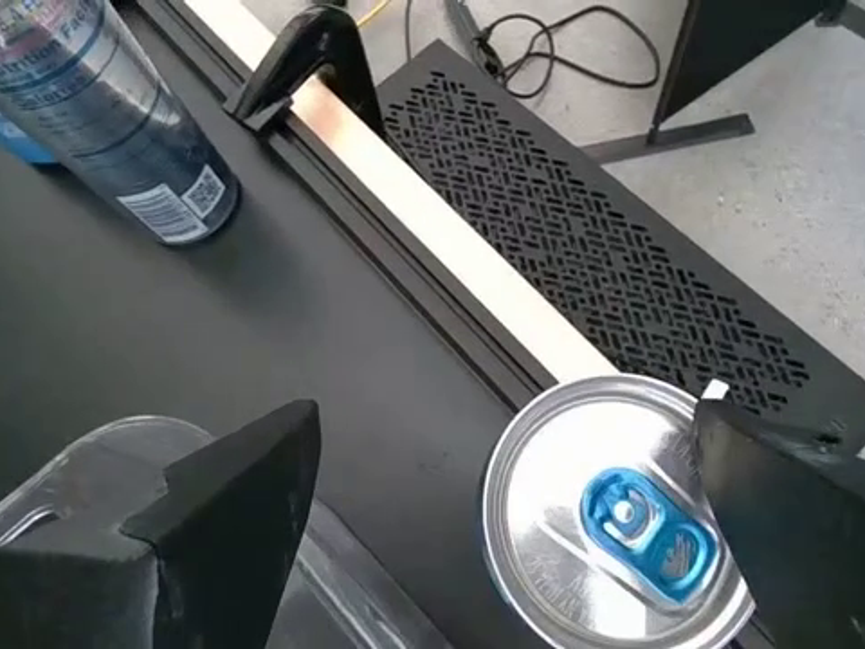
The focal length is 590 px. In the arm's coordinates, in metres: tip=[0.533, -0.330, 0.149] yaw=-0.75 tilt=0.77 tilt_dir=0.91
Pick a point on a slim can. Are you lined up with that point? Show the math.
Slim can: at (49, 56)
Where the gripper would land if lowered straight down: (509, 505)
Gap right in the image ≈ -0.138 m
Gap up in the image ≈ 0.120 m
Image right, in the arm's axes = (cos(yaw), sin(yaw)) = (cos(-0.75), sin(-0.75)) = (0.732, -0.682)
Image up, in the arm's axes = (-sin(yaw), cos(yaw)) = (0.682, 0.732)
Move = gap right * image right + gap up * image up = -0.138 * (0.732, -0.682) + 0.120 * (0.682, 0.732) = (-0.019, 0.182) m
Goal = tip + move = (0.533, -0.330) + (-0.019, 0.182) = (0.514, -0.148) m
Distance to move = sqrt((-0.019)^2 + 0.182^2) = 0.183 m
Lined up (within 0.02 m)? 0.183 >= 0.02, so no
